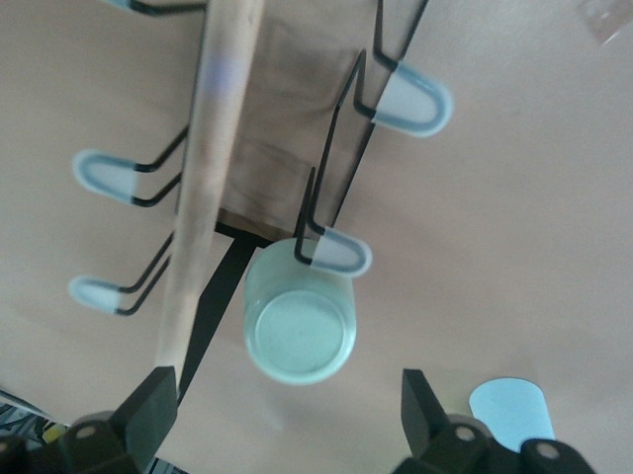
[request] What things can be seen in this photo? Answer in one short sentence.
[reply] There is a rack with black wire prongs and pale blue tips, a mint green cup, a light blue object, and dark gripper fingers on a pale surface.
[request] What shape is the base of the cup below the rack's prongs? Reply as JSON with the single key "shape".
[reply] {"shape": "round"}
[request] Along the gripper's forward direction, how far do the fingertips have left to the mint green cup near x=299, y=326? Use a full sentence.
[reply] The gripper's remaining advance to be level with the mint green cup near x=299, y=326 is 3.9 centimeters.
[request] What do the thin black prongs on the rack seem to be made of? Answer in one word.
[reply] Metal
[request] sideways + vertical offset from gripper axis to the mint green cup near x=299, y=326
Use a full sentence.
[reply] Centering the claw on the mint green cup near x=299, y=326 means moving it 0.1 centimeters right and 0.9 centimeters up.
